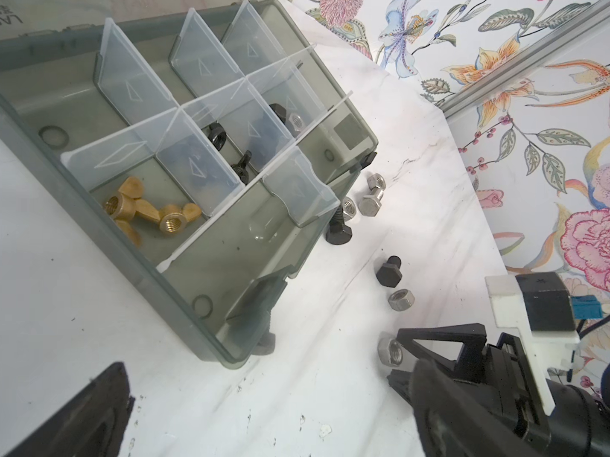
Question: in the picture, is the grey organizer box @ <131, 84> down or up relative to the black bolt @ <387, 274>?
Answer: Up.

Question: Do your fingertips sit left of the black bolt @ <387, 274>?
Answer: Yep.

Question: Which direction, right or left, would a robot push the grey organizer box @ <131, 84> to get it to the black bolt @ <387, 274>?
Answer: Right.

Question: What depth direction, closer to the camera or farther from it, takes the grey organizer box @ <131, 84> to the black bolt @ <387, 274>?
Answer: Farther.

